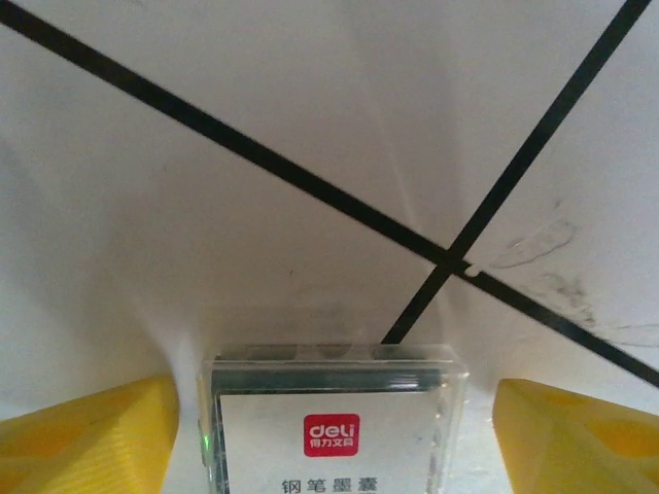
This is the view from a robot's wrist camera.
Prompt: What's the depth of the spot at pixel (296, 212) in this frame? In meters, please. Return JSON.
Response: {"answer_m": 0.081}

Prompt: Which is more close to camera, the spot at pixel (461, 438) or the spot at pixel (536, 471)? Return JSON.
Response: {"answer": "spot at pixel (536, 471)"}

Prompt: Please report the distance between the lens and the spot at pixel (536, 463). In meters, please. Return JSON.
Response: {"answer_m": 0.075}

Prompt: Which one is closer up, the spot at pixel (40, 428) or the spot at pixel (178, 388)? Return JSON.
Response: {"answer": "spot at pixel (40, 428)"}

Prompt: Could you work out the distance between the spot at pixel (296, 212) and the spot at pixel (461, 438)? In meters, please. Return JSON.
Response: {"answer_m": 0.073}

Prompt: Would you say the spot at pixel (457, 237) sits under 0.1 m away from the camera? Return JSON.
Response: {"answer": true}

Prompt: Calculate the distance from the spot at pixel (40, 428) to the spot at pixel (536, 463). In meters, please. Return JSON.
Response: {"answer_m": 0.090}

